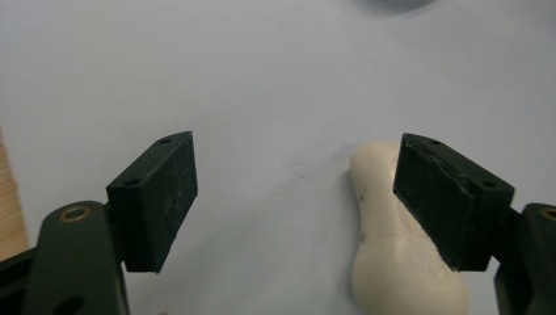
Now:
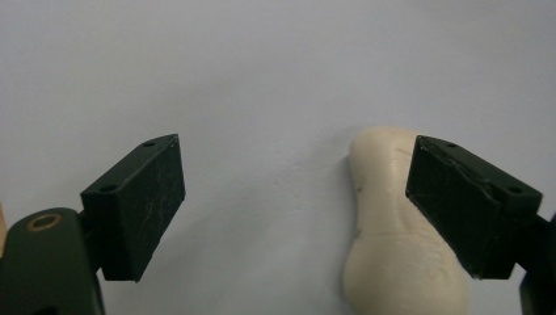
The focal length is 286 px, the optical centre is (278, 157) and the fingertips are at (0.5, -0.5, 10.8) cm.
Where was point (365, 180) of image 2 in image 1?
[366, 188]
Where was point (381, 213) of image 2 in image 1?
[384, 216]
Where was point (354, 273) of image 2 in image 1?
[362, 273]
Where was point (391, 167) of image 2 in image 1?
[390, 175]
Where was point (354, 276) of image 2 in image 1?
[362, 275]
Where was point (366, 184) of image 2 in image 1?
[367, 192]
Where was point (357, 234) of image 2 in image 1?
[362, 238]
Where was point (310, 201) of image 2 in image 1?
[315, 211]
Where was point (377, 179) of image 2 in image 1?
[377, 186]
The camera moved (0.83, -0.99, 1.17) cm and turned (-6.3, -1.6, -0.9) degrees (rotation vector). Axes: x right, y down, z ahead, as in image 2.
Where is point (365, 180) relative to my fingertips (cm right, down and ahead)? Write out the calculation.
Match in image 1: (366, 188)
Lens distortion: small
Corrected for the turn = (366, 188) rotated by (6.3, 1.6, 0.9) degrees = (374, 158)
Shift in y = 158 - 180 = -22 px
Pixels from centre = 158 - 157 = 1 px
Depth = (focal length * move down - pixels from centre * move ahead) / shift = (286 * (-0.99) - 1 * 1.17) / (-22) = (-283.14 - 1.17) / (-22) = -284.31 / (-22) = 12.9 cm
Right of the camera = (x - centre x) * depth / focal length = (365 - 278) * 12.9 / 286 = 3.9 cm
Down from the camera = (y - centre y) * depth / focal length = (180 - 157) * 12.9 / 286 = 1.0 cm
From the fingertips = (right, down, depth) - fingertips = (3.9, 1.0, 12.9) - (0.5, -0.5, 10.8) = (3.4, 1.5, 2.1) cm
Is that point where the fingertips would close? no
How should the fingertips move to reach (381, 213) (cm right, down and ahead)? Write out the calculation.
Match in image 1: (384, 216)
Lens distortion: small
Corrected for the turn = (384, 216) rotated by (6.3, 1.6, 0.9) degrees = (391, 186)
Shift in y = 186 - 213 = -27 px
Pixels from centre = 186 - 157 = 29 px
Depth = (focal length * move down - pixels from centre * move ahead) / shift = (286 * (-0.99) - 29 * 1.17) / (-27) = (-283.14 - 33.93) / (-27) = -317.07 / (-27) = 11.7 cm
Right of the camera = (x - centre x) * depth / focal length = (381 - 278) * 11.7 / 286 = 4.2 cm
Down from the camera = (y - centre y) * depth / focal length = (213 - 157) * 11.7 / 286 = 2.3 cm
From the fingertips = (right, down, depth) - fingertips = (4.2, 2.3, 11.7) - (0.5, -0.5, 10.8) = (3.7, 2.8, 0.9) cm
Is that point where the fingertips would close? no
